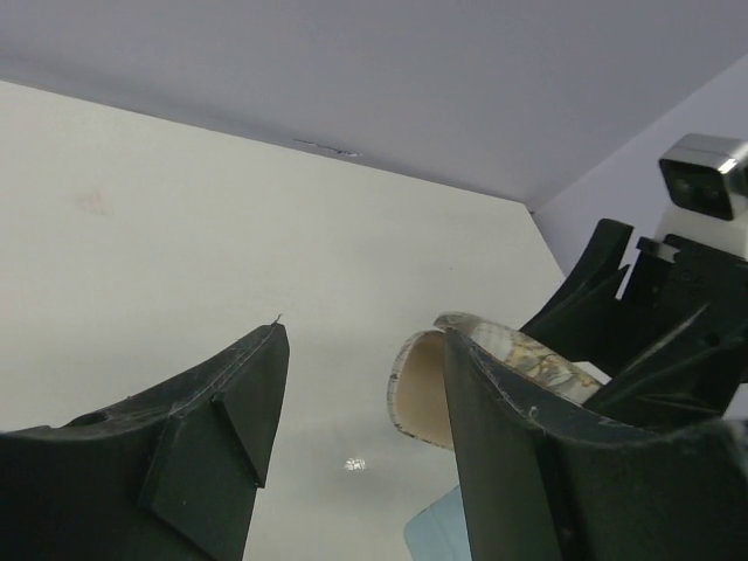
How far off is the light blue cloth at pixel column 437, row 532 from whoever took this picture (millimeters)? Roughly is fine. Digits only. 385
Should the end effector go left or right so it's aligned with the light blue cloth at pixel column 437, row 532? right
